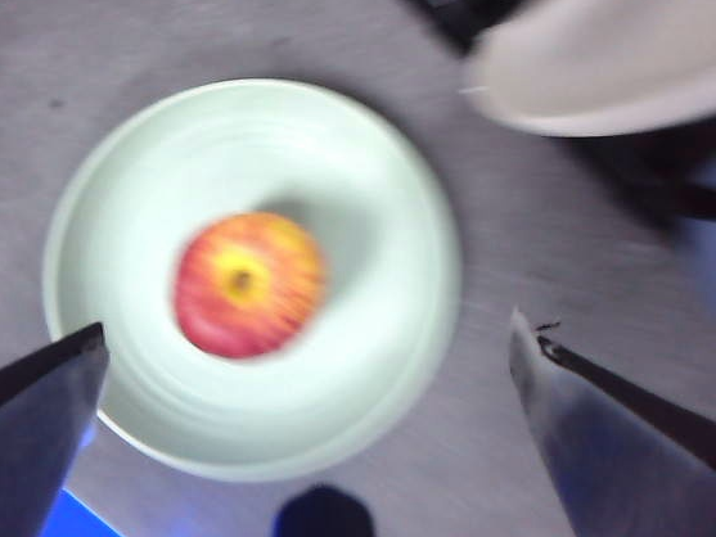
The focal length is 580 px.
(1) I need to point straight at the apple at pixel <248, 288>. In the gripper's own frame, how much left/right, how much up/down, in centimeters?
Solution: Left by 2.8 cm, then down by 4.0 cm.
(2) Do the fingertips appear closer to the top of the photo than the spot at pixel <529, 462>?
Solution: Yes.
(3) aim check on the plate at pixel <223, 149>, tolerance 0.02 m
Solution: No.
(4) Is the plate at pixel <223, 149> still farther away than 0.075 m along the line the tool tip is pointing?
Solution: Yes.
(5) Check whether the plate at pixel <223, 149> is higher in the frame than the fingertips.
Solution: Yes.
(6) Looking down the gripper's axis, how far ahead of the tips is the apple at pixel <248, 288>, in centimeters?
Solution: 10.4 cm.
